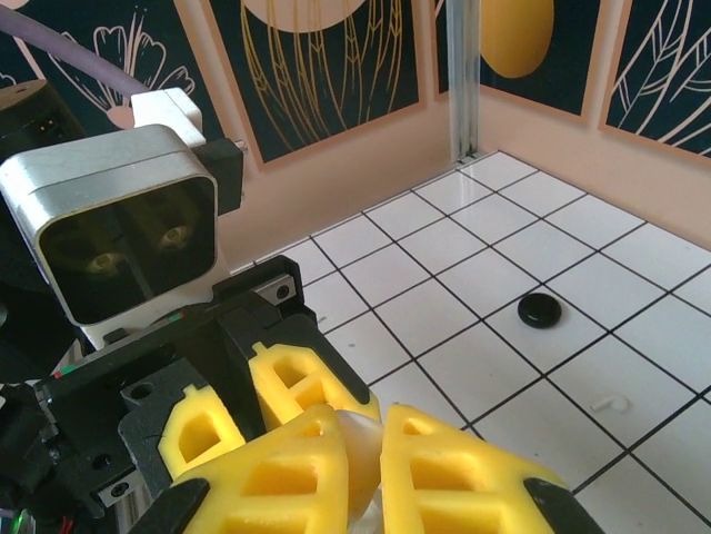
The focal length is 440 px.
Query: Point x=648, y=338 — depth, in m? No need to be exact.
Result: Approx. 0.48 m
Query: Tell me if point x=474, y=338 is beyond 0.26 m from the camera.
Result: Yep
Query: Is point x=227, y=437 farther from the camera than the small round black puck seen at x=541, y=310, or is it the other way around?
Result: The small round black puck seen at x=541, y=310
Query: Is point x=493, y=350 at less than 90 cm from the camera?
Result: Yep
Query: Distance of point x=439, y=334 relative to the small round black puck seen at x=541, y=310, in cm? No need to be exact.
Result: Approx. 12 cm
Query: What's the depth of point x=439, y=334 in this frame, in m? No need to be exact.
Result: Approx. 0.53 m
